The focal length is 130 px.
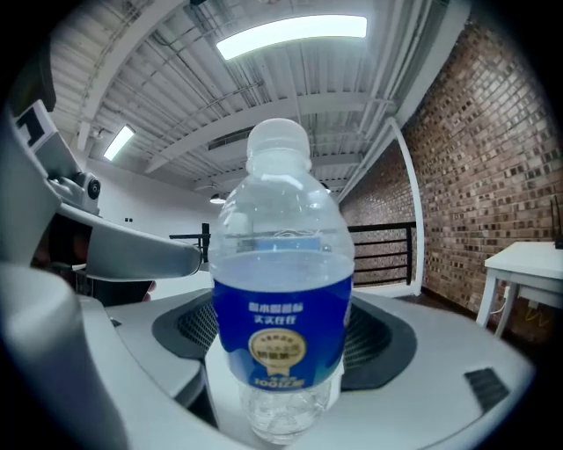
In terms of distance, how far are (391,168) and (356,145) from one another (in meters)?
1.143

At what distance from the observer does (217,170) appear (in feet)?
11.401

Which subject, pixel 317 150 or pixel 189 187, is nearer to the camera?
pixel 317 150

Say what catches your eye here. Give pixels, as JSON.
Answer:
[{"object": "bottle", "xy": [280, 290]}]

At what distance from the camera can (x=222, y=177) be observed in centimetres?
370.7

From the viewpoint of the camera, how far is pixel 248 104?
156.1cm

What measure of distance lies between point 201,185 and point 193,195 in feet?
1.637

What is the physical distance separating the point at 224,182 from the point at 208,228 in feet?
4.878

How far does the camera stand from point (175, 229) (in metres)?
3.308

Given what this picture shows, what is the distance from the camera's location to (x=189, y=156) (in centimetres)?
262.1

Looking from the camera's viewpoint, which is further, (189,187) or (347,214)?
(347,214)

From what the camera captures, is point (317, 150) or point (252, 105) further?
point (317, 150)

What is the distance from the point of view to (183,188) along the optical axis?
3543 millimetres

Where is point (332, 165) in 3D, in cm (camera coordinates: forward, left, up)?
(305.3, -128.7, 148.5)

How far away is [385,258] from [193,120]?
408.0 centimetres

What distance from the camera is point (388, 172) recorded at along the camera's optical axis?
6.134 feet

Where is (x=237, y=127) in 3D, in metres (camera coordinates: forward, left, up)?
(1.742, 0.676, 1.506)

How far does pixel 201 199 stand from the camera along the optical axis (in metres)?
4.251
